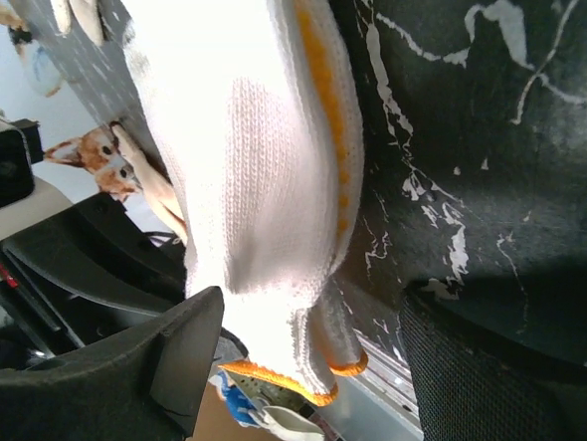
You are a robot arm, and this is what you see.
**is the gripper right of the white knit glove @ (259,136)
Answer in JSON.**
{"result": true}

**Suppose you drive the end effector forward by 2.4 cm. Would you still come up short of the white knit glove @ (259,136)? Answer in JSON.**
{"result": false}

